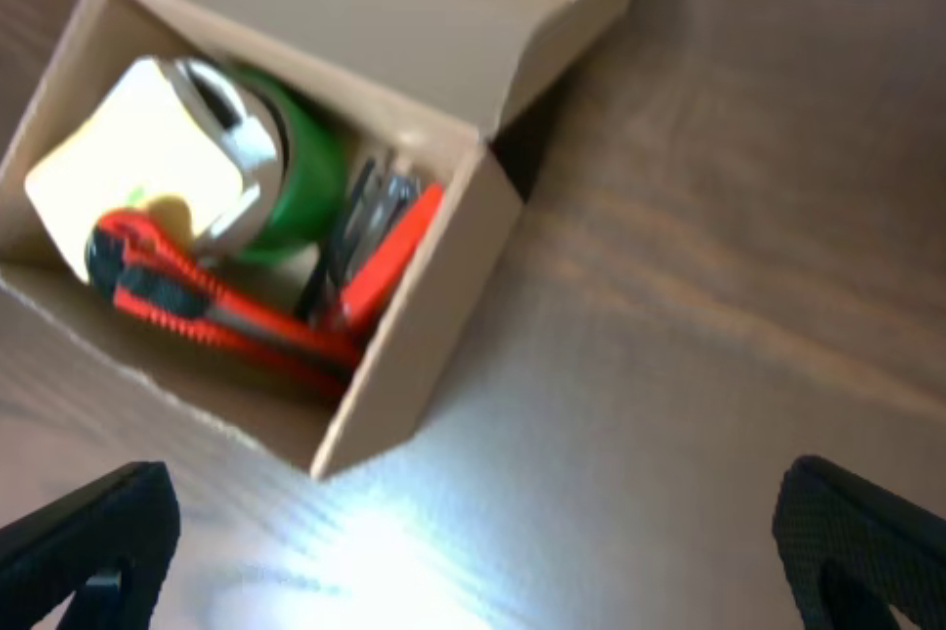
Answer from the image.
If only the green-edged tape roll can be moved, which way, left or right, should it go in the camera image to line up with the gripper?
Right
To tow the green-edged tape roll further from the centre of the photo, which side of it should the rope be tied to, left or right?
Left
